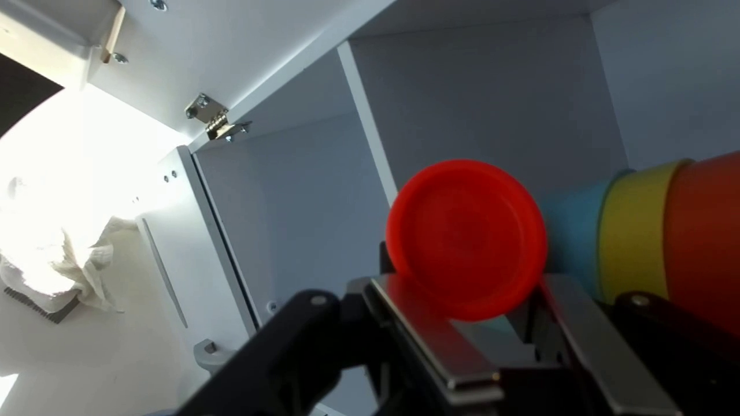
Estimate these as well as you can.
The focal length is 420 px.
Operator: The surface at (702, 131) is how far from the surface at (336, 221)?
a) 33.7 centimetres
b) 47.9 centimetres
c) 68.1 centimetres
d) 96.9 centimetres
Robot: a
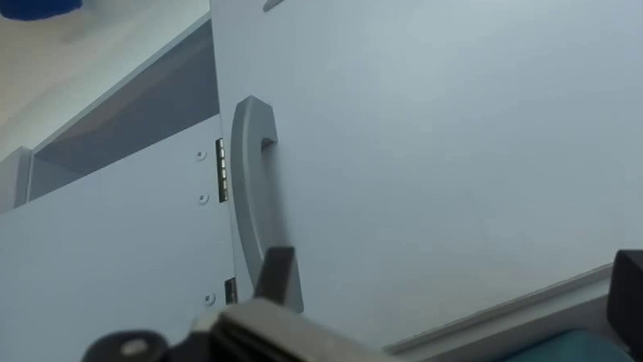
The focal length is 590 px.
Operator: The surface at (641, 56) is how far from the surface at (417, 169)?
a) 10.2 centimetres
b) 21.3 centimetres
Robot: a
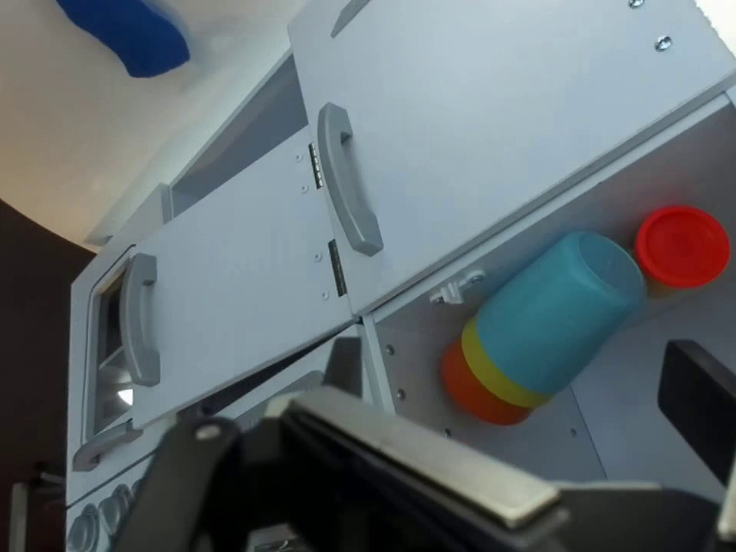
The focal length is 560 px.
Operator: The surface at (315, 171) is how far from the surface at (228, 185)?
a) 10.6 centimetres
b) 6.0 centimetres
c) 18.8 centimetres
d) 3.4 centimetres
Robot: a
